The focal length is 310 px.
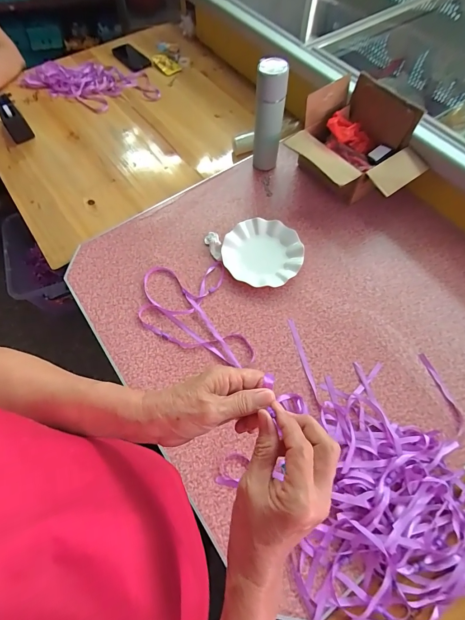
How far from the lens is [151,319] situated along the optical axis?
0.677 meters

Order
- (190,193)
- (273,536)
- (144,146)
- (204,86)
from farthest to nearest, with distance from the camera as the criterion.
(204,86)
(144,146)
(190,193)
(273,536)

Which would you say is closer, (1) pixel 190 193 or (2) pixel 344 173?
(2) pixel 344 173

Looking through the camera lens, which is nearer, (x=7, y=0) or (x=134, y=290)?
(x=134, y=290)

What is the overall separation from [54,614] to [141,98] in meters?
1.254

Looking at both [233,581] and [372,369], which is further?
[372,369]

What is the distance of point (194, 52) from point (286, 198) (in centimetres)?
74.3

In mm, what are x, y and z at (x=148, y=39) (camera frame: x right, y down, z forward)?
(-316, -1017, 1171)

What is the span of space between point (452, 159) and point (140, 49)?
3.837 feet

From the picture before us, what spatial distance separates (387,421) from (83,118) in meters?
1.210

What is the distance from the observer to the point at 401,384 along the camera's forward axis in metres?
0.615

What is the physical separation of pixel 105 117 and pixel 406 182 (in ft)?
3.123

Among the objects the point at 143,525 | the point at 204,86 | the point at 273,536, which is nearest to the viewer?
the point at 273,536

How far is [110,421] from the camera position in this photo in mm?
295

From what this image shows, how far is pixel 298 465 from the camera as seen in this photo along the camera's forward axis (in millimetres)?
253

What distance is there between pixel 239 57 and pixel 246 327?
995 millimetres

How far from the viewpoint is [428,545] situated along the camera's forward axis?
48.9cm

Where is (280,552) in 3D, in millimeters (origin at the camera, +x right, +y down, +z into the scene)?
(38, 194, 252)

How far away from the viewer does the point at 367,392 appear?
603 millimetres

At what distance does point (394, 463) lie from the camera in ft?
1.750

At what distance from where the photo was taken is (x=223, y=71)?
110.0cm

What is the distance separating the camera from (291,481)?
250 mm

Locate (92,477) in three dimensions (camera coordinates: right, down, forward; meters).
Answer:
(-0.115, 0.138, 0.257)
